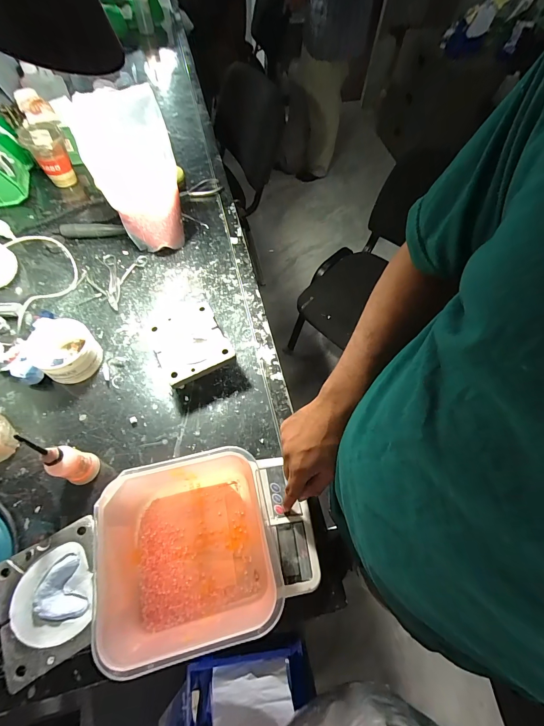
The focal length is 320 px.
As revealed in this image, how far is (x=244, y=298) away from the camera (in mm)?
641

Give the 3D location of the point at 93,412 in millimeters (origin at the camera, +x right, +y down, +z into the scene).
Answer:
(-290, 80, 513)

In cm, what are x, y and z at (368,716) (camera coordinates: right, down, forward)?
(9.3, 34.1, 30.5)

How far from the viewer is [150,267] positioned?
672mm

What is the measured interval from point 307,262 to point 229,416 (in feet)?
5.03

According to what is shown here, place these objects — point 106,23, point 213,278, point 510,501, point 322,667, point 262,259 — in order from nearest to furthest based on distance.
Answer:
point 510,501
point 106,23
point 213,278
point 322,667
point 262,259

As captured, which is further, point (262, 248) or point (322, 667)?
point (262, 248)

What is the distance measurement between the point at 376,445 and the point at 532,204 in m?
0.18

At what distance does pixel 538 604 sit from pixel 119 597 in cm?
35.6

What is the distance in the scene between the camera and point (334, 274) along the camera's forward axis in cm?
117.7

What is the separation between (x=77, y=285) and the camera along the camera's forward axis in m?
0.64

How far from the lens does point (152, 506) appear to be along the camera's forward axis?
0.41m

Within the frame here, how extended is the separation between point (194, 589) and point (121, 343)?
1.345 ft

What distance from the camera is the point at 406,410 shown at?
0.768 ft

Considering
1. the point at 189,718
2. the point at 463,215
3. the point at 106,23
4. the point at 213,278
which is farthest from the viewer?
the point at 213,278

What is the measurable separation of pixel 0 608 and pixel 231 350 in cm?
41.5

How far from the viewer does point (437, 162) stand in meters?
1.08

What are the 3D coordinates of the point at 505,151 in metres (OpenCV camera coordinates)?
(0.164, -0.149, 0.222)

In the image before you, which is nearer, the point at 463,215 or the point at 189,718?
the point at 463,215

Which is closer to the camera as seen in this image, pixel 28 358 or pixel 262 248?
pixel 28 358

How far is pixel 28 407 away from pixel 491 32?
270.7 cm

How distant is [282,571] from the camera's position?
400 mm

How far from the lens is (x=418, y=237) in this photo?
335 mm
